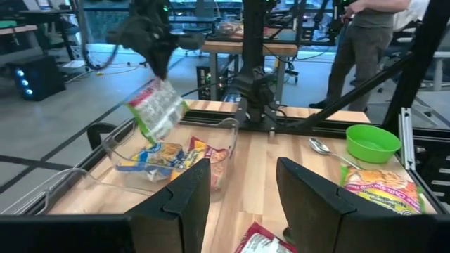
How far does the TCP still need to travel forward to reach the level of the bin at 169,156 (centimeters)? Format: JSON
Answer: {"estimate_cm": 34.8}
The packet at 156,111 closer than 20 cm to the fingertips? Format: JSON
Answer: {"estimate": false}
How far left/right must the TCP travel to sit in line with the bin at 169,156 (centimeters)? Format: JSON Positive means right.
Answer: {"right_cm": -13.6}
